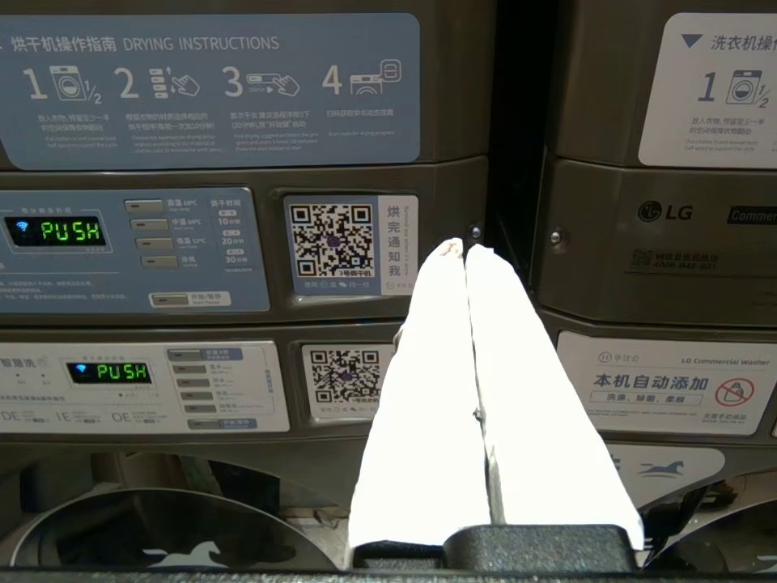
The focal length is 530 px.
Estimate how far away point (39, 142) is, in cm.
36.3
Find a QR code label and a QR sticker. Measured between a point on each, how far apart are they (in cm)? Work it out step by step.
QR code label: pixel (345, 367), depth ≈ 47.7 cm
QR sticker: pixel (330, 227), depth ≈ 40.8 cm
Gap in the image plane ≈ 11.6 cm
Depth gap = 47.7 - 40.8 = 6.9 cm
Straight-line distance = sqrt(gap in the image plane^2 + depth gap^2) = sqrt(11.6^2 + 6.9^2) = 13.5 cm
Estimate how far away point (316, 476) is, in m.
0.550
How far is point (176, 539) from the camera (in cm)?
63.3
